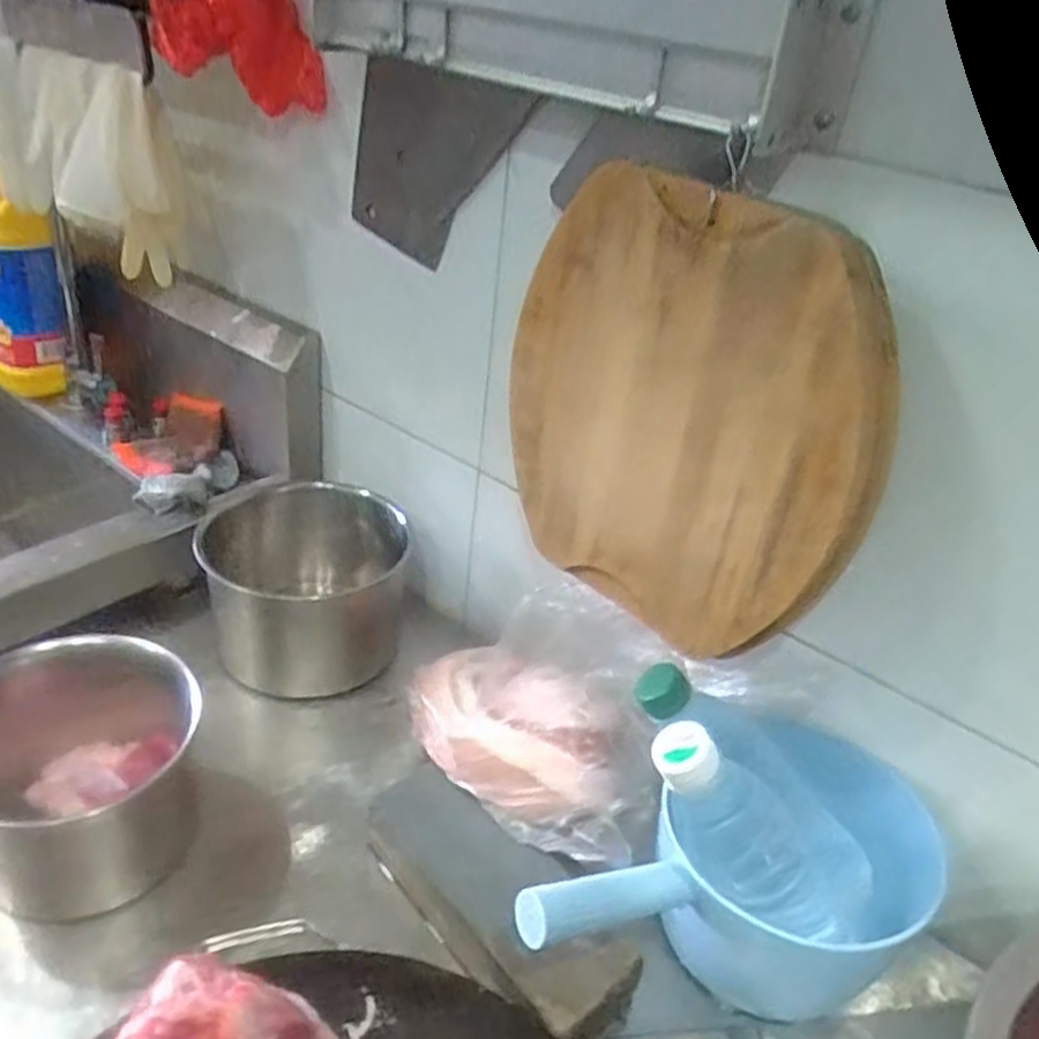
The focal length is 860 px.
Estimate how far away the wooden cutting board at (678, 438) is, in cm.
51.7
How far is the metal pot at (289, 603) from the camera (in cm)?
75.5
